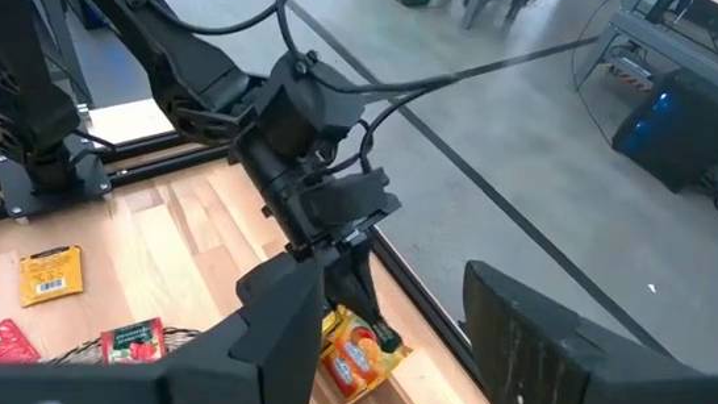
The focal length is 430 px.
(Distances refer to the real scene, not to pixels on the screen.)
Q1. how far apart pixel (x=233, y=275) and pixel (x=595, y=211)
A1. 193.7 cm

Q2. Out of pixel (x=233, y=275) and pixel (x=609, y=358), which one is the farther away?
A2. pixel (x=233, y=275)

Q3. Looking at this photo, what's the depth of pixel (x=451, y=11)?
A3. 316.5 cm

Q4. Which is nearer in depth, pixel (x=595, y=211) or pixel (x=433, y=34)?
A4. pixel (x=595, y=211)

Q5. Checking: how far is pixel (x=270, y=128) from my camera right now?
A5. 36.9 cm

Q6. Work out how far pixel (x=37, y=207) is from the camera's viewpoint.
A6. 57.4 cm

